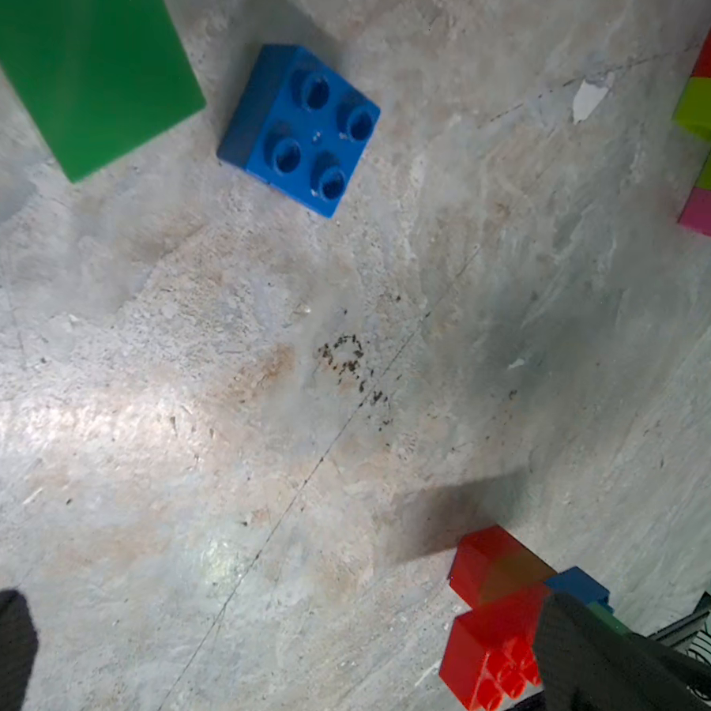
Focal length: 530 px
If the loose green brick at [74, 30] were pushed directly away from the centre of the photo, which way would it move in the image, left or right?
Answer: left
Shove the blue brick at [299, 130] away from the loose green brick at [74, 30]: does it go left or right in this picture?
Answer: right
